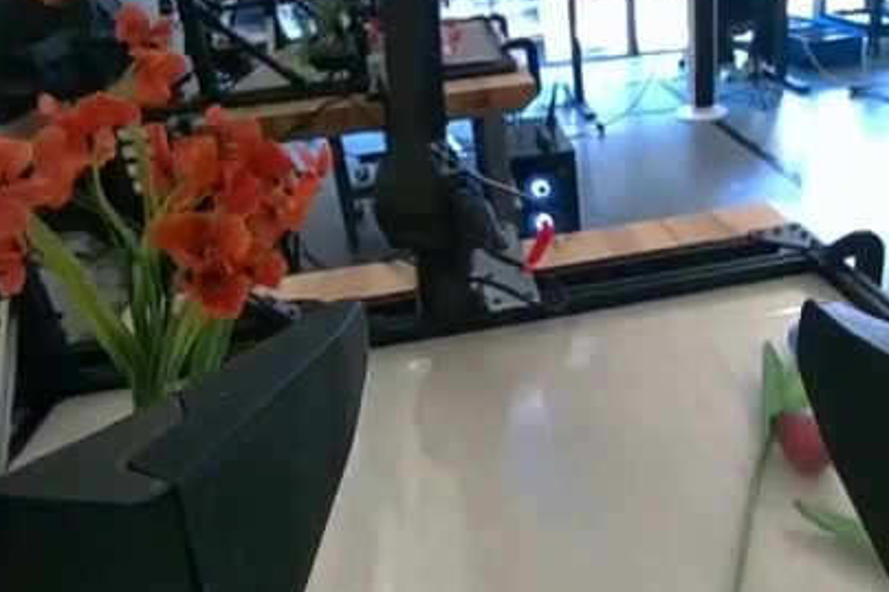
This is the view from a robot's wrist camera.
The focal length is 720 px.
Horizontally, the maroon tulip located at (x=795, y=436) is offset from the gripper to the right.
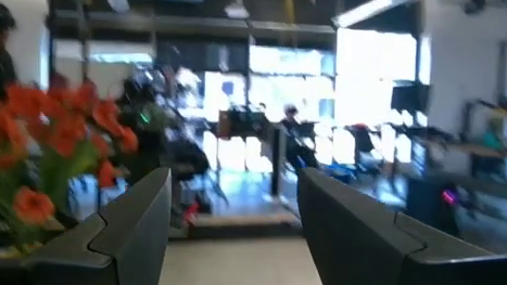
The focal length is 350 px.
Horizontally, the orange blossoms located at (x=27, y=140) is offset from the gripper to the left.
